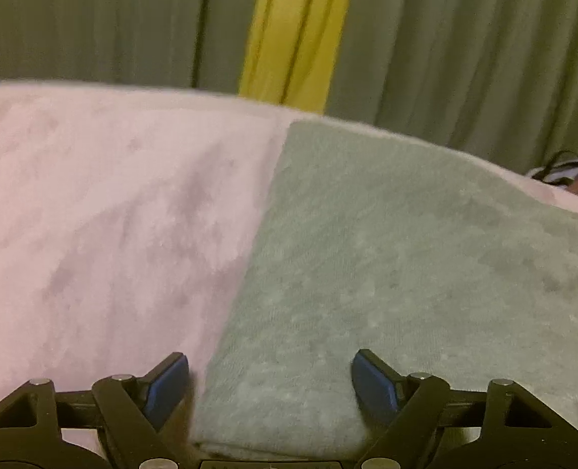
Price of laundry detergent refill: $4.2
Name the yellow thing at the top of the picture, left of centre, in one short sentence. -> It looks like a yellow strip of curtain or hanging fabric.
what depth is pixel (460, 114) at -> It's 106.6 cm away.
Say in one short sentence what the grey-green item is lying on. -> The grey-green item is lying on a pale pink fabric surface.
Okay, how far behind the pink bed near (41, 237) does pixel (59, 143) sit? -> I'd say 9.3 cm.
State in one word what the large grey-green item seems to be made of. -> Fabric
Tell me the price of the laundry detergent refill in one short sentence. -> The laundry detergent refill costs $4.2.
